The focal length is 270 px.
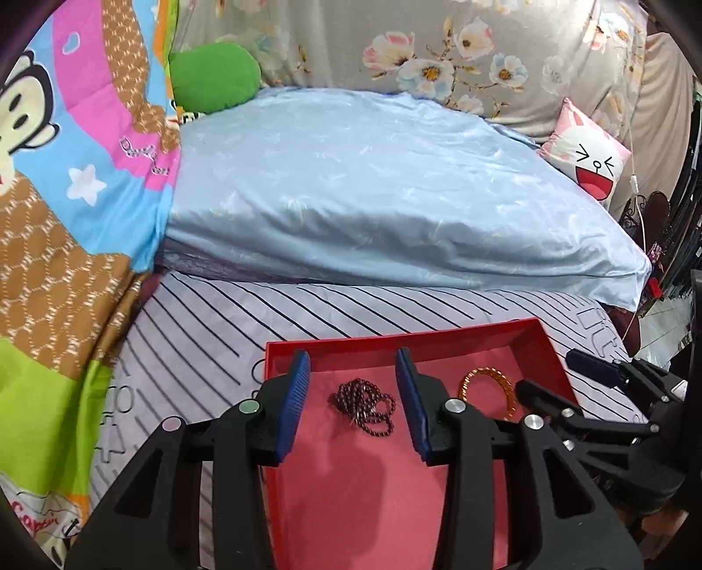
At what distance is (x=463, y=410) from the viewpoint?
71 mm

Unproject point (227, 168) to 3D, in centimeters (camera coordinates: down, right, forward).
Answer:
(-17.7, -18.8, 35.1)

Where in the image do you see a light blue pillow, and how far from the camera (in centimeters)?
(386, 193), 34.5 centimeters

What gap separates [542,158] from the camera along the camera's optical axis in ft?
2.54

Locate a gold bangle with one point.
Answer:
[487,386]

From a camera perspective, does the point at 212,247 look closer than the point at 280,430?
No

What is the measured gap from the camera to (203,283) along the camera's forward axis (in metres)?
0.26

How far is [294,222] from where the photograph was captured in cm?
30.7

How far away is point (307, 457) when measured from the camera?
0.533ft

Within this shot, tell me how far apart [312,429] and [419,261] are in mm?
260

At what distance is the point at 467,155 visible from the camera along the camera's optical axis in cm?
53.3

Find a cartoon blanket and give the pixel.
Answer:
[66, 197]

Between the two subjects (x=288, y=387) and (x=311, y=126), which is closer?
(x=288, y=387)

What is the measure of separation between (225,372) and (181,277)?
142 millimetres

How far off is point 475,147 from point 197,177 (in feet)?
2.18

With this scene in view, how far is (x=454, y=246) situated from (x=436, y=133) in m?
0.46

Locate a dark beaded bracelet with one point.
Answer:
[366,405]

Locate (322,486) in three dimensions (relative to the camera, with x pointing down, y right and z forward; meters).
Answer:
(0.141, -0.020, 0.149)

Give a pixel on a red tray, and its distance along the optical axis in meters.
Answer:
(404, 340), 0.191 meters

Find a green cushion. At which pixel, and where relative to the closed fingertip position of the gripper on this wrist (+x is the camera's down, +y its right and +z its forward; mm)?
(210, 79), offset (-645, -416, 413)

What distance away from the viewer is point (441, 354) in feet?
0.72

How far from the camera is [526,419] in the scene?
63 millimetres

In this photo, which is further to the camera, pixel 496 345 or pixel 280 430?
pixel 496 345
